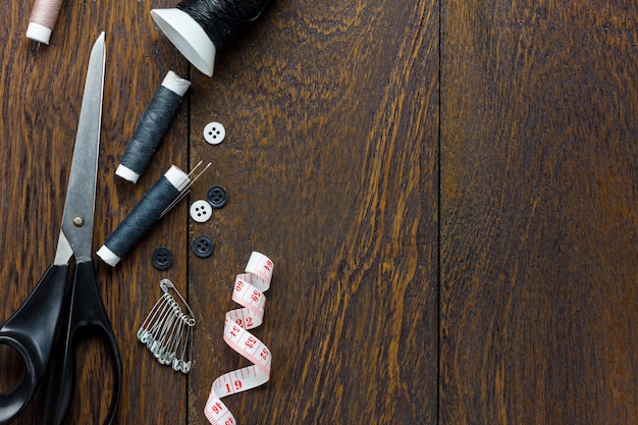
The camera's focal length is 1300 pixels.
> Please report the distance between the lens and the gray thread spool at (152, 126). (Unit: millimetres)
It's roughly 682 millimetres from the lens.
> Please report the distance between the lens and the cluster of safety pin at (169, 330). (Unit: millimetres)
It's roughly 693 millimetres from the lens.
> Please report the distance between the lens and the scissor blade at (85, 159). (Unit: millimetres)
It's roughly 680 millimetres from the lens.
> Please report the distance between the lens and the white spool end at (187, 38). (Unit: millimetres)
It's roughly 661 millimetres from the lens.
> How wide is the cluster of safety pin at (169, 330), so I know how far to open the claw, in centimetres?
3.0 centimetres wide.
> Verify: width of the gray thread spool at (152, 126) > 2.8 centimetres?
no
